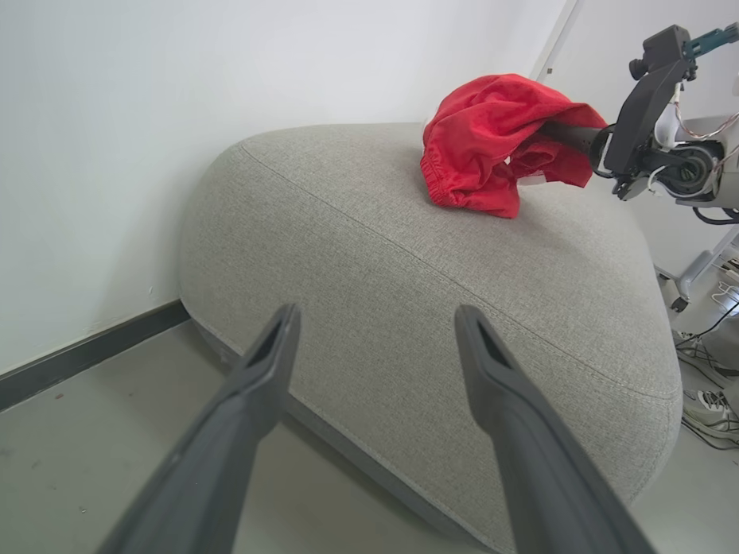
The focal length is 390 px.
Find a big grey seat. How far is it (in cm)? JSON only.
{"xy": [423, 262], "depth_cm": 35.8}
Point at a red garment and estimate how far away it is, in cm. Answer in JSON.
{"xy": [487, 143], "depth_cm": 37.1}
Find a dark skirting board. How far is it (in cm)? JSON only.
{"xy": [26, 381], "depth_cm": 42.7}
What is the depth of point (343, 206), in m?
0.381
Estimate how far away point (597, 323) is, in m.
0.354
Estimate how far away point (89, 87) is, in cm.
32.4
